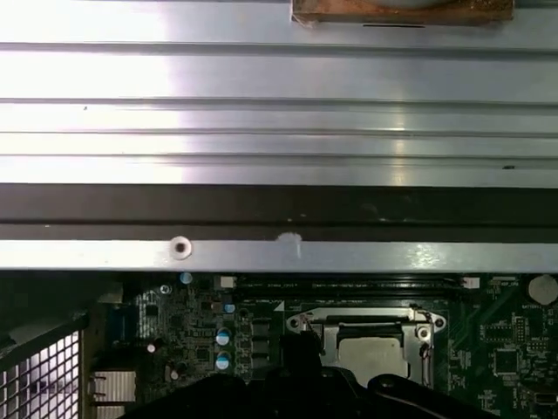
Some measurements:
From the camera's viewpoint, the closer of point (x=480, y=252) and point (x=135, y=76) is point (x=480, y=252).
From where the picture was taken, point (x=185, y=350) is about 21.9 cm away.
Out of point (x=507, y=120) and point (x=142, y=222), closest to the camera is point (x=142, y=222).
The 3D distance between point (x=185, y=350) and point (x=142, y=222) comes to 17.2 cm.
The depth at point (x=530, y=218) is 7.3 cm.
From the lens, point (x=508, y=154) is about 25.9 cm away.
